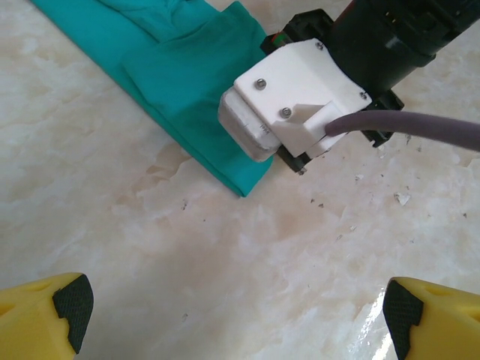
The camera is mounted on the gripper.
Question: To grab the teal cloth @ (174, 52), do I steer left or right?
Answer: left

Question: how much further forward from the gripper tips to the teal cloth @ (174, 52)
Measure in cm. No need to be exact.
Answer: 28

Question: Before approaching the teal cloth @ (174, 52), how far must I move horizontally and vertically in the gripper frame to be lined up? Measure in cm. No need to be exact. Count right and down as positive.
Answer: [-7, -6]

